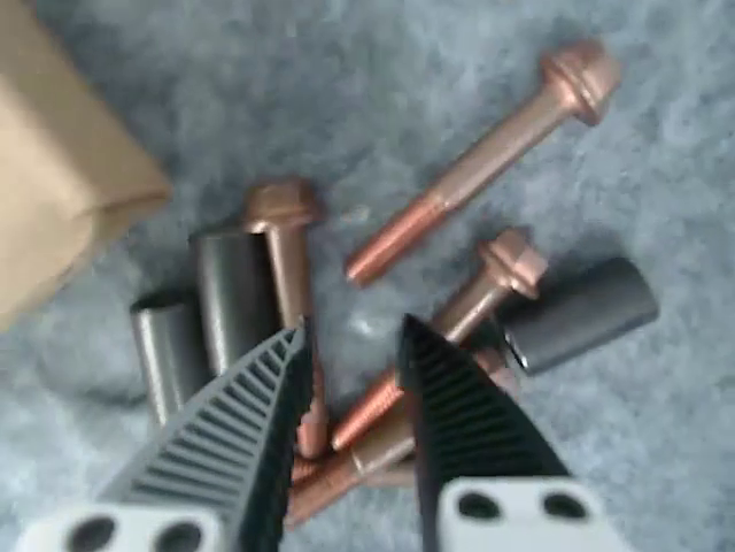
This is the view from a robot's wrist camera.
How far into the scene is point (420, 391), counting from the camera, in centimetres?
~10.0 cm
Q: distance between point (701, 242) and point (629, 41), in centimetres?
~5.3 cm
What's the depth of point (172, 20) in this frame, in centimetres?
~11.9 cm
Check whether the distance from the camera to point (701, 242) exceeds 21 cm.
No
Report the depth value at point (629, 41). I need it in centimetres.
~12.1 cm
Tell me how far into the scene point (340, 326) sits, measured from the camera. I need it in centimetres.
~14.1 cm
